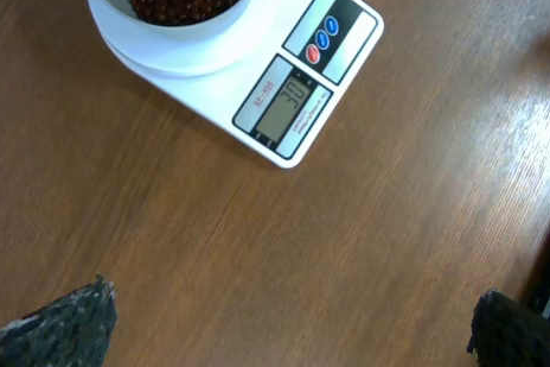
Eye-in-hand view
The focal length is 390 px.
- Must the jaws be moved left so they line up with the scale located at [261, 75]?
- yes
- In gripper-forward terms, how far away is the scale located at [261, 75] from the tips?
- roughly 23.7 cm
